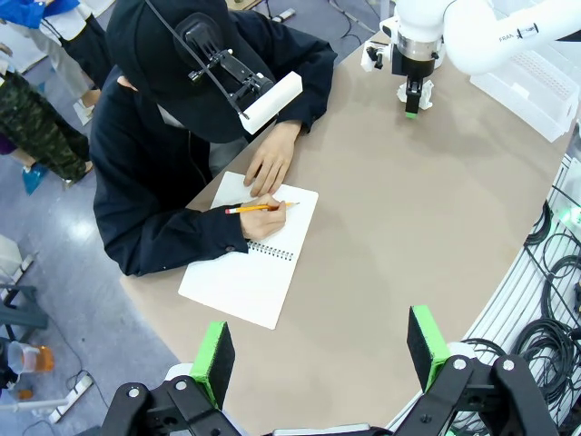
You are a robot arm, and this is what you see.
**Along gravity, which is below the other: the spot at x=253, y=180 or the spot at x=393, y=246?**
the spot at x=393, y=246

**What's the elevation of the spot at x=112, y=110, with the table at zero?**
20.8 cm

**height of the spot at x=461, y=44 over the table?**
26.9 cm

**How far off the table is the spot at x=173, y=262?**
4.2 cm

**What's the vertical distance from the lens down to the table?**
60.7 cm

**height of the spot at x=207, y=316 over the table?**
0.0 cm

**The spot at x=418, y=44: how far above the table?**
21.0 cm

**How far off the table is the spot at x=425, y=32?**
23.7 cm

